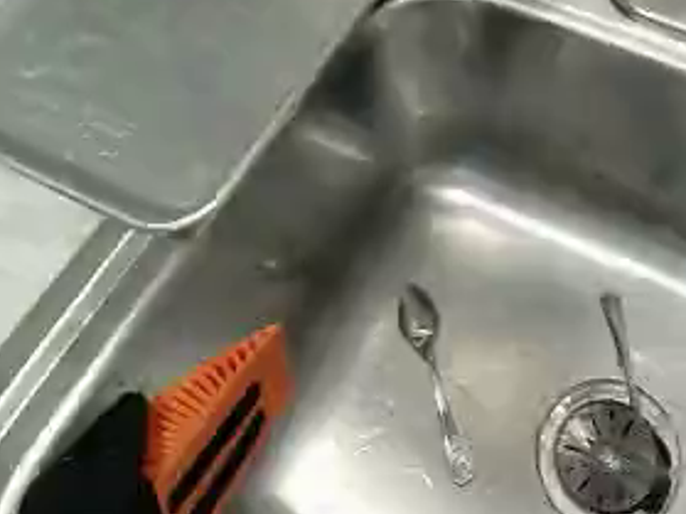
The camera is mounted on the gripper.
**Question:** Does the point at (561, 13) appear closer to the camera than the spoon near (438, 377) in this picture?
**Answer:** yes

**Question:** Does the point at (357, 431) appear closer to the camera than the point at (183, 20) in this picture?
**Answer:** no

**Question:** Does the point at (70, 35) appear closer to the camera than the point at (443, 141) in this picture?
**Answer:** yes

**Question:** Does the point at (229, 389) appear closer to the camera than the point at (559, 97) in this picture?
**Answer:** yes

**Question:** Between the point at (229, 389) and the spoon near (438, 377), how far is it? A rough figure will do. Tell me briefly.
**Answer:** Measured in 3D, the distance from the spoon near (438, 377) to the point at (229, 389) is 35 centimeters.

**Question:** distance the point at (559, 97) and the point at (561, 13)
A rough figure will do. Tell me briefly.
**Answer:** The estimated distance from the point at (561, 13) to the point at (559, 97) is 6 centimeters.

